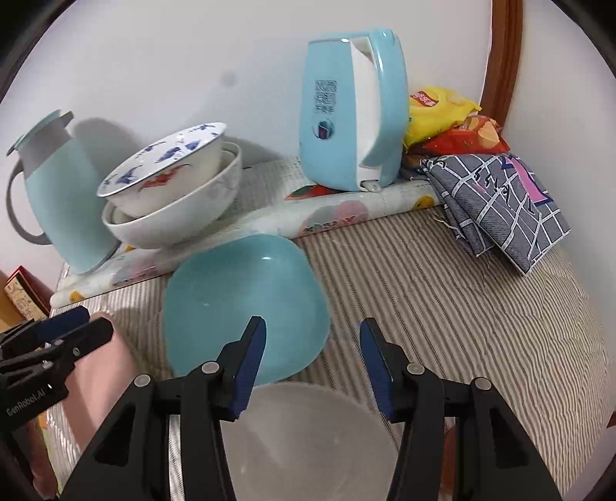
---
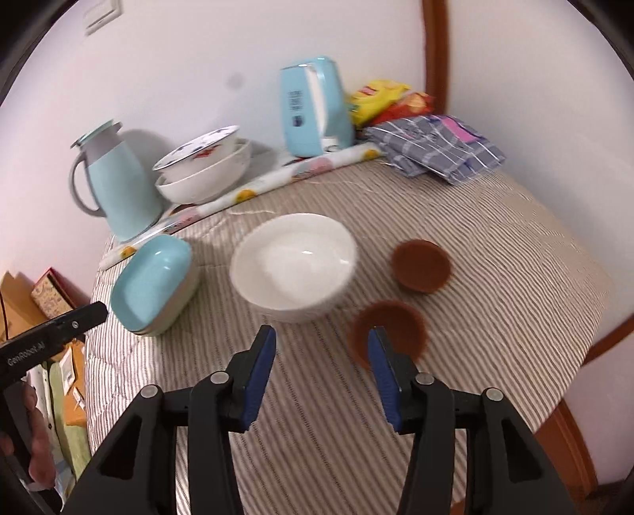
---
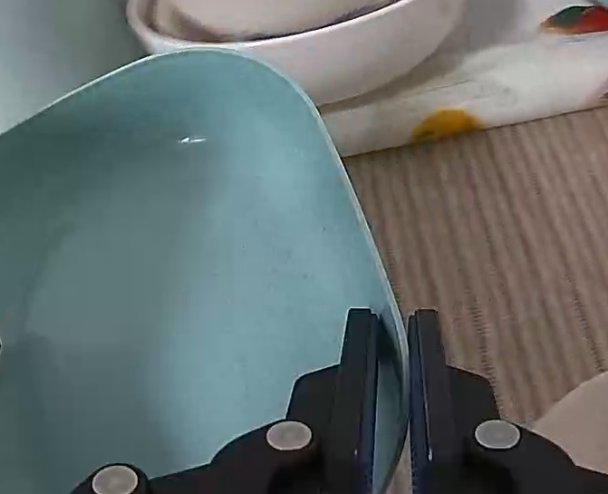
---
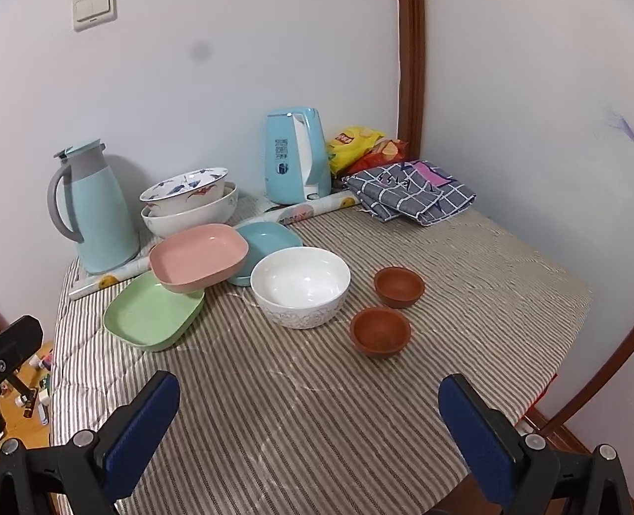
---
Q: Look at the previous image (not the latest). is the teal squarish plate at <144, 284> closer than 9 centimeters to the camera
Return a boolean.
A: false
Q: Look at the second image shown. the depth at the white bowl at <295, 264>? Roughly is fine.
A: 27 centimeters
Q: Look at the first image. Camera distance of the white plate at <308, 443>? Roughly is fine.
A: 12 centimeters
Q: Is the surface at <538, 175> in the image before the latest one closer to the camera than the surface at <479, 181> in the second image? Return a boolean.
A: true
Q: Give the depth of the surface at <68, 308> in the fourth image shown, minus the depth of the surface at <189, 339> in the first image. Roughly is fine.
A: 22 centimeters
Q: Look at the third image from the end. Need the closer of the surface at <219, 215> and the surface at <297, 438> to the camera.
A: the surface at <297, 438>
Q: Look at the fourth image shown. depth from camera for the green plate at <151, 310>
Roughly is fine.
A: 40 centimeters
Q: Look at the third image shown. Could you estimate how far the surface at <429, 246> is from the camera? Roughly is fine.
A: 26 centimeters
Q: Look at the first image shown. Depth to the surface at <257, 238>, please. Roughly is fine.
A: 23 centimeters
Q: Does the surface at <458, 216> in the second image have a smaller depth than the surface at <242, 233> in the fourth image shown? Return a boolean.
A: true
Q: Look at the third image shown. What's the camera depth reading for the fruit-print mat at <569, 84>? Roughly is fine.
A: 26 centimeters
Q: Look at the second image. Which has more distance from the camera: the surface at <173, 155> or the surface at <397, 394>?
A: the surface at <173, 155>
